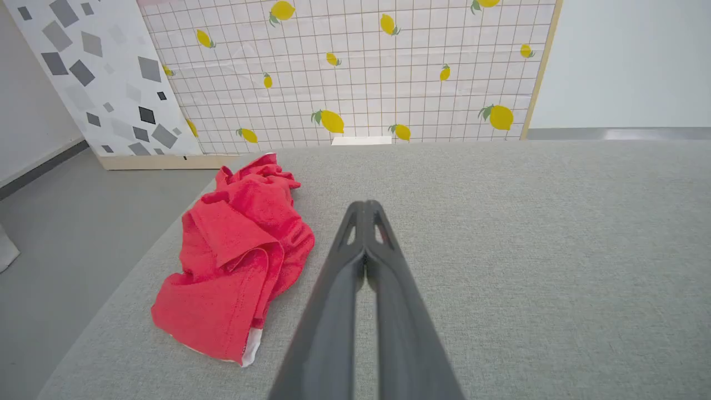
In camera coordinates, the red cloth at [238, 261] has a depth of 22.2 centimeters.
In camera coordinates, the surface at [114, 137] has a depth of 111.1 centimeters.
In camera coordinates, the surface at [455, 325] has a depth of 21.8 centimeters.
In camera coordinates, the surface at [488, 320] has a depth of 21.9 centimeters.
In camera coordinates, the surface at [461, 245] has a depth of 27.7 centimeters.
